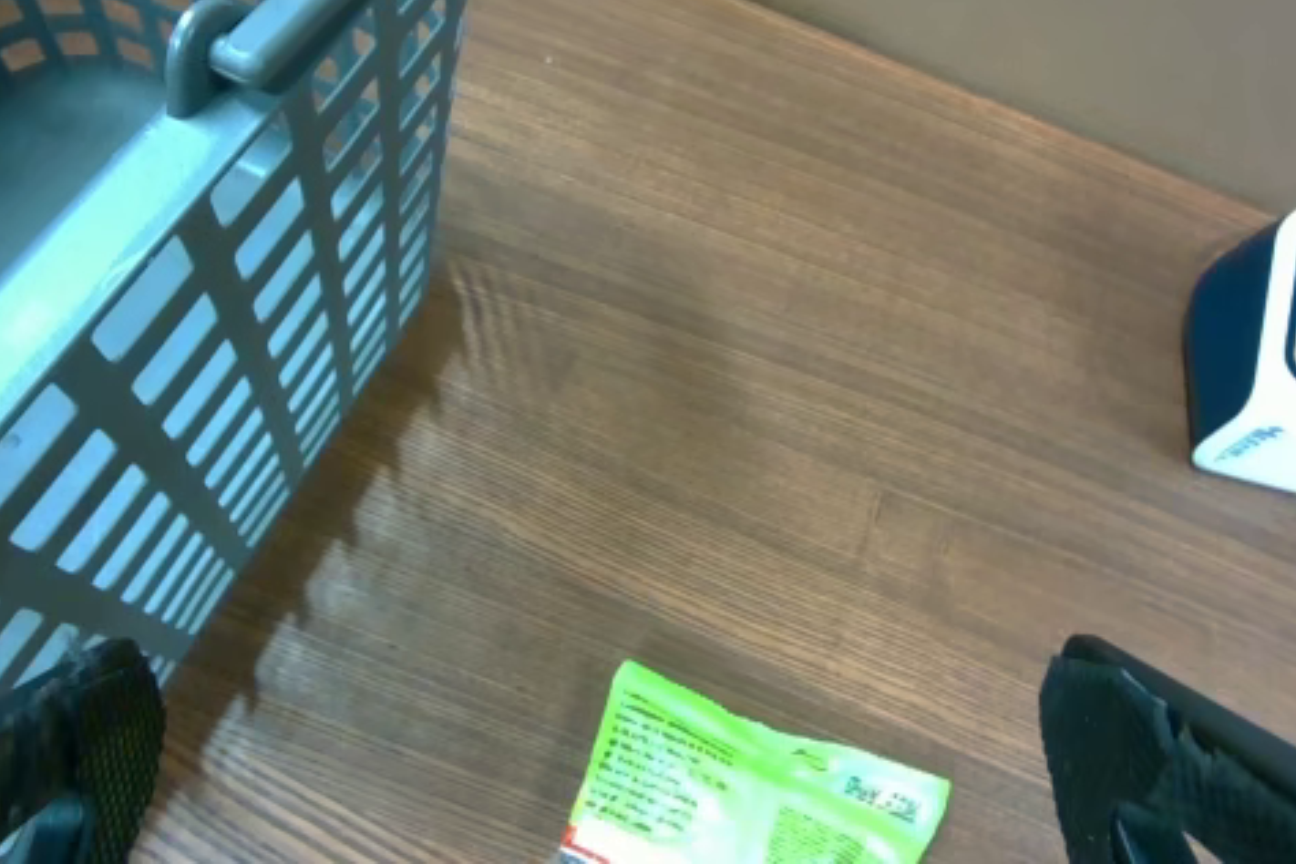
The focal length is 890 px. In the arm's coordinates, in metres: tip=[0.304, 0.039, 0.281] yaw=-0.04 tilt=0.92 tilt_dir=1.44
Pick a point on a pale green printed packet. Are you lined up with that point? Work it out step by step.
Pale green printed packet: pixel (709, 791)
Going straight down, the gripper lands at: (509, 778)
Offset right in the image ≈ 0.077 m
Offset up in the image ≈ -0.004 m
Image right, in the arm's axes = (cos(yaw), sin(yaw)) = (cos(-0.04), sin(-0.04)) = (0.999, -0.040)
Image up, in the arm's axes = (-sin(yaw), cos(yaw)) = (0.040, 0.999)
Move = offset right × image right + offset up × image up = 0.077 × (0.999, -0.040) + (-0.004) × (0.040, 0.999) = (0.077, -0.007) m
New position = tip + move = (0.304, 0.039) + (0.077, -0.007) = (0.381, 0.032) m
Length of the move = √(0.077² + (-0.007)²) = 0.077 m
Lined up (within 0.02 m)? 0.077 ≥ 0.02, so no
